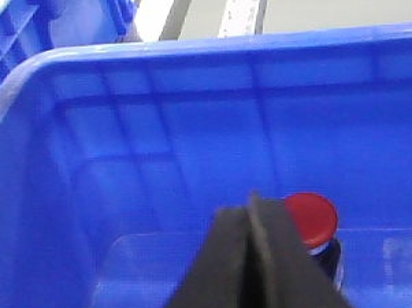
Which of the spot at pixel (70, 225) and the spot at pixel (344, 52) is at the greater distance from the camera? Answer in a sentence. I think the spot at pixel (70, 225).
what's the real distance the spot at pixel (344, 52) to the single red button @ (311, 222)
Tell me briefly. About 3.8in apart.
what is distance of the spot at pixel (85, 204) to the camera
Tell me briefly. Somewhere near 18.5in.
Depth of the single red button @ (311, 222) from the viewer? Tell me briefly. Roughly 15.2in.
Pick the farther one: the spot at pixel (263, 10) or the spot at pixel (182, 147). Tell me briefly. Probably the spot at pixel (263, 10).
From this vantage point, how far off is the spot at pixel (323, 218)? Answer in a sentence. It's roughly 15.2in from the lens.
